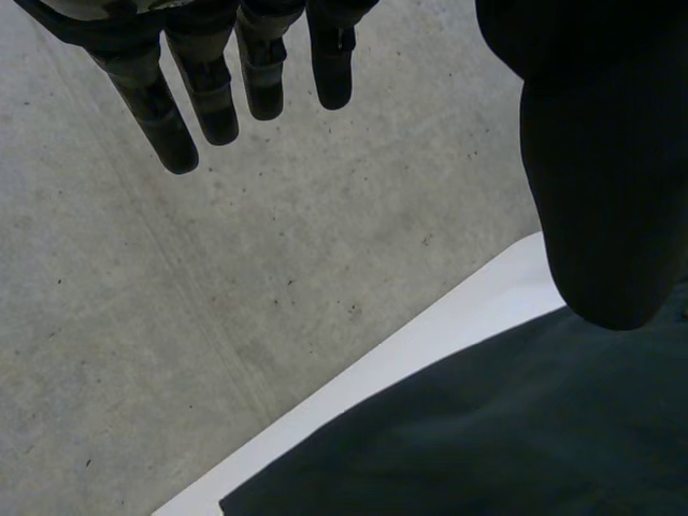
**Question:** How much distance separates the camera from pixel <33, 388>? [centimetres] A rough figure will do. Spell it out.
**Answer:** Fifty-one centimetres.

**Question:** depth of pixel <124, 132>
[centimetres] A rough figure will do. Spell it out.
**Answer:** Sixty centimetres.

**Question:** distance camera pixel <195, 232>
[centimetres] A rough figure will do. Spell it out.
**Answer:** Sixty-two centimetres.

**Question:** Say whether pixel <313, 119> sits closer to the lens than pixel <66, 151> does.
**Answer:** No.

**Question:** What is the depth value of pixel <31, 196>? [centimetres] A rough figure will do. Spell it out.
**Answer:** Fifty-four centimetres.

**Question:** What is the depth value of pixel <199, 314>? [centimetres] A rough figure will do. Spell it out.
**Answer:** Sixty-one centimetres.

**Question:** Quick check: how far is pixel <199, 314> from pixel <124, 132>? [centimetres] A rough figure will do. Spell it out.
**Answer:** Twenty-eight centimetres.

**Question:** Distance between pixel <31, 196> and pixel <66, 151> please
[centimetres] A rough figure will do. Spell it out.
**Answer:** Eight centimetres.

